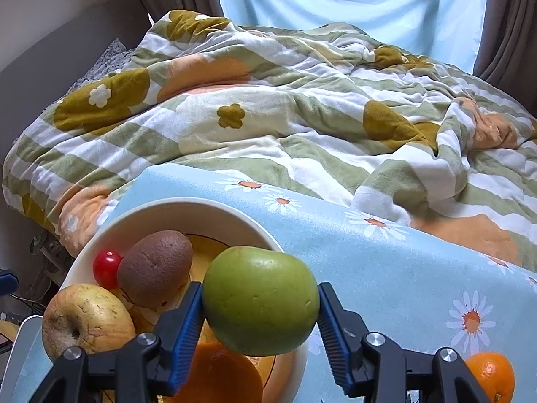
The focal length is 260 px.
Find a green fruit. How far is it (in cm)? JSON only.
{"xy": [258, 294], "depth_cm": 9.1}
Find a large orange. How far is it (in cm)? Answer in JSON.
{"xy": [219, 399], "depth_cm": 10.6}
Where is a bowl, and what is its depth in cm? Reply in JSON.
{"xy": [214, 226], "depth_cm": 19.8}
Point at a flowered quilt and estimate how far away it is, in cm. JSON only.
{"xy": [331, 114], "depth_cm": 51.4}
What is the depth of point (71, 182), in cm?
56.1
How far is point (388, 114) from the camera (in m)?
0.47
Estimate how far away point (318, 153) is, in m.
0.48
